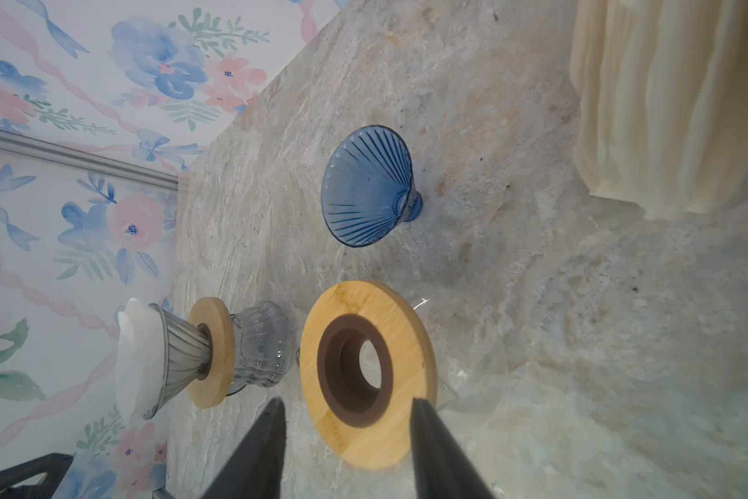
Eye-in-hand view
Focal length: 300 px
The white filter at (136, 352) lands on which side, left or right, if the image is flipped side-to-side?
Right.
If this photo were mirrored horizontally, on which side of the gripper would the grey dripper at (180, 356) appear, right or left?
Right.
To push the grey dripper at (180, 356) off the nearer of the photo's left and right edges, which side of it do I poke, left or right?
Right.
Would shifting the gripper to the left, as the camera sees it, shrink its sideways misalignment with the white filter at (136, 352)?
Yes.
